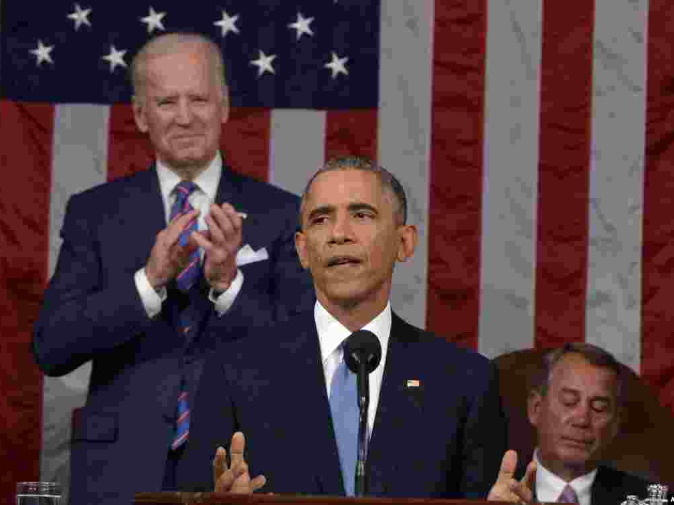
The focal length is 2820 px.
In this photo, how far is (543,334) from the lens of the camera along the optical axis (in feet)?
34.1

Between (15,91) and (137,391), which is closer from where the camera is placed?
(137,391)

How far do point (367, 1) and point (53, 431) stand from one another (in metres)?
1.99

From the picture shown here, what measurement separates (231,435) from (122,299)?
1.82m

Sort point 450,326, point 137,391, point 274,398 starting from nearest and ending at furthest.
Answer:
1. point 274,398
2. point 137,391
3. point 450,326

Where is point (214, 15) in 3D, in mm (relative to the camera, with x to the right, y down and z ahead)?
(-463, -897, 10672)

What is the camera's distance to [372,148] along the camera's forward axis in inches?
417

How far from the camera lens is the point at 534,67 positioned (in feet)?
34.7

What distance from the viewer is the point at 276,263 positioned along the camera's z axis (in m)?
8.46

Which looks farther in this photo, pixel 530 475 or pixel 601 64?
pixel 601 64

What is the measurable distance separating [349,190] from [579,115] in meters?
4.02

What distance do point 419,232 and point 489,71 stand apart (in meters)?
0.66

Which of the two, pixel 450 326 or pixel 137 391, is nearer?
pixel 137 391

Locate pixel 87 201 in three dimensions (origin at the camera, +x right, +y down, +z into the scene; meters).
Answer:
(-0.77, -0.16, 8.66)

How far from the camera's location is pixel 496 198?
10523mm

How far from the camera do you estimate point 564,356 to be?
962 cm

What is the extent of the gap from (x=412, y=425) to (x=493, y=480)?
0.73ft

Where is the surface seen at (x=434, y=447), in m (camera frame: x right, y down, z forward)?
(0.21, 0.43, 6.18)

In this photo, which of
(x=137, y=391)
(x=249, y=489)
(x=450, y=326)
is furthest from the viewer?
(x=450, y=326)

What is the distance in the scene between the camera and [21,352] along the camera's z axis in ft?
34.5

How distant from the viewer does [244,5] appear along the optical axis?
1066cm

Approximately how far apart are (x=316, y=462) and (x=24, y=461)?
4561 mm

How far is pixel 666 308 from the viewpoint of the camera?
33.9 feet
